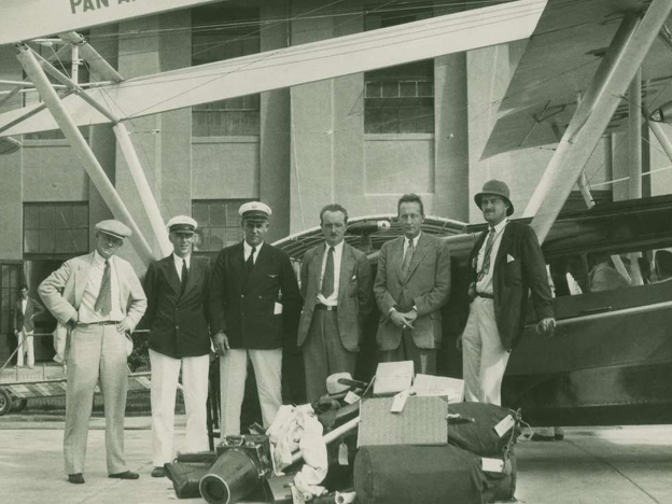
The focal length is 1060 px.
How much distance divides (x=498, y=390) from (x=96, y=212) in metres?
17.0

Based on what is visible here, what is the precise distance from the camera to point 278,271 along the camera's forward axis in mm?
7914

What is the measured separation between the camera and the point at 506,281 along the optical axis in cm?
696

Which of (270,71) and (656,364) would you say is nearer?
(656,364)

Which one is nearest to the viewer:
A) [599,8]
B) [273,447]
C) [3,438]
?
[273,447]

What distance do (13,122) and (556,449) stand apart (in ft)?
24.1

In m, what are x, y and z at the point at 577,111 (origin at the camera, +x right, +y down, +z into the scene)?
(1.80, -1.05, 7.96)

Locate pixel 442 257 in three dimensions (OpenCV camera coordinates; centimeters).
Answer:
(73, 4, 738)

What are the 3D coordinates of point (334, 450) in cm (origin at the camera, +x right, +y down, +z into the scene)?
(-1, 122, 655)

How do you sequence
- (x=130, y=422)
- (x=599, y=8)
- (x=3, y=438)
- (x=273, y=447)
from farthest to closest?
(x=130, y=422)
(x=3, y=438)
(x=599, y=8)
(x=273, y=447)

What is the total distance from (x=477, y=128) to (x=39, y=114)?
1051cm

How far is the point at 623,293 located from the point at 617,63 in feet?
5.66

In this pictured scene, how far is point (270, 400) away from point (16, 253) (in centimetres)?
1628

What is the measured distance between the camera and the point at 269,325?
7.80 meters

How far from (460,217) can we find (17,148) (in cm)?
1025

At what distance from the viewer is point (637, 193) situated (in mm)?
10177

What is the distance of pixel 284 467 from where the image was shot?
6.44 meters

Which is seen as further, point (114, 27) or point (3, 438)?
point (114, 27)

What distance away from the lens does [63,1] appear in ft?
25.0

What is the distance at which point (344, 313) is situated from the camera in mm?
7491

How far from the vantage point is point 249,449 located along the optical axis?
6.47 metres

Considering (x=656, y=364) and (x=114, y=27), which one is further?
(x=114, y=27)

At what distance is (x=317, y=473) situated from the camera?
6345 mm
